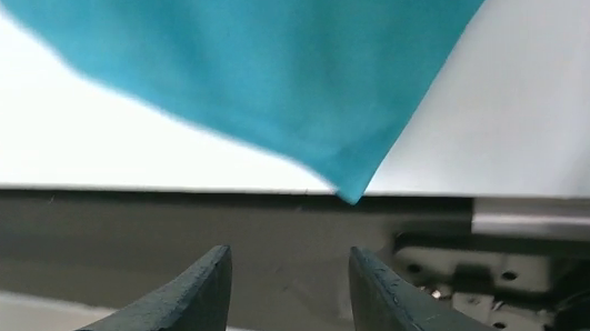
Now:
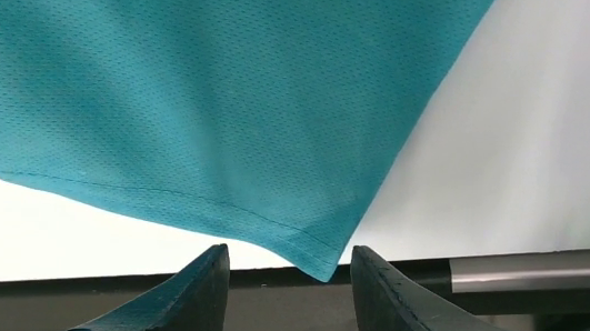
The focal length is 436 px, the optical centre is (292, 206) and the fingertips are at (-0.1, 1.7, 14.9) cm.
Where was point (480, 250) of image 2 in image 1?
[505, 188]
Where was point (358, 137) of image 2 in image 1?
[397, 62]
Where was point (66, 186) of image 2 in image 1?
[139, 85]
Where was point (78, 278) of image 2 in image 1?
[137, 188]
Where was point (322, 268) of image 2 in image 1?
[353, 190]
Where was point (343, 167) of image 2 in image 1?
[383, 89]
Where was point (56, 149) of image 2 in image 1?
[135, 48]
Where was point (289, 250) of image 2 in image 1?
[325, 170]
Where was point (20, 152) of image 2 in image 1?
[105, 48]
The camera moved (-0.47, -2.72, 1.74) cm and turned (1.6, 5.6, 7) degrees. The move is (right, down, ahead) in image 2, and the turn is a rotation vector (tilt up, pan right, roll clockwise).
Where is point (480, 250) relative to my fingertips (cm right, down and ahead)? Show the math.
Same point in image 1: (505, 188)
Lens distortion: small
Without the rotation = (505, 188) rotated by (-1.6, -5.6, -7) degrees = (451, 178)
Disparity in y = 178 - 250 = -72 px
Pixels from centre = 178 - 206 = -28 px
Depth = (focal length * move down - pixels from centre * move ahead) / disparity = (436 * (-2.72) - (-28) * 1.74) / (-72) = (-1185.92 - (-48.72)) / (-72) = -1137.2 / (-72) = 15.8 cm
Right of the camera = (x - centre x) * depth / focal length = (480 - 292) * 15.8 / 436 = 6.8 cm
Down from the camera = (y - centre y) * depth / focal length = (250 - 206) * 15.8 / 436 = 1.6 cm
Offset = (right, down, depth) - fingertips = (6.8, 1.6, 15.8) - (-0.1, 1.7, 14.9) = (6.9, -0.1, 0.9) cm
Would closing now pinch that exact spot? no
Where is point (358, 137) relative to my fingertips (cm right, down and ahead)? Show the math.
Same point in image 1: (397, 62)
Lens distortion: small
Without the rotation = (397, 62) rotated by (-1.6, -5.6, -7) degrees = (335, 69)
Disparity in y = 69 - 137 = -68 px
Pixels from centre = 69 - 206 = -137 px
Depth = (focal length * move down - pixels from centre * move ahead) / disparity = (436 * (-2.72) - (-137) * 1.74) / (-68) = (-1185.92 - (-238.38)) / (-68) = -947.54 / (-68) = 13.9 cm
Right of the camera = (x - centre x) * depth / focal length = (358 - 292) * 13.9 / 436 = 2.1 cm
Down from the camera = (y - centre y) * depth / focal length = (137 - 206) * 13.9 / 436 = -2.2 cm
Offset = (right, down, depth) - fingertips = (2.1, -2.2, 13.9) - (-0.1, 1.7, 14.9) = (2.2, -3.9, -1.0) cm
Would closing now pinch that exact spot? no
